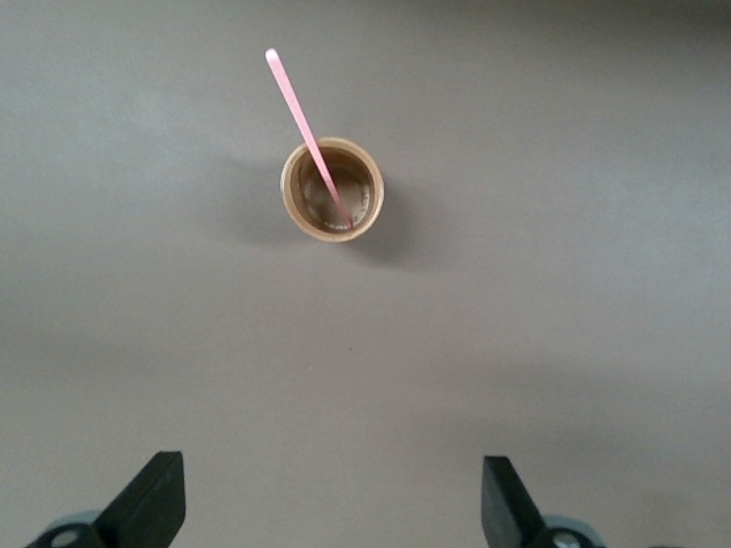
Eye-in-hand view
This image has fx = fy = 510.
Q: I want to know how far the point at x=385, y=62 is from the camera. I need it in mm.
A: I'd say 517 mm.
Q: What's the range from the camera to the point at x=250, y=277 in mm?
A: Maybe 539 mm.
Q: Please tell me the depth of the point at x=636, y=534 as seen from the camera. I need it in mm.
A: The depth is 566 mm.
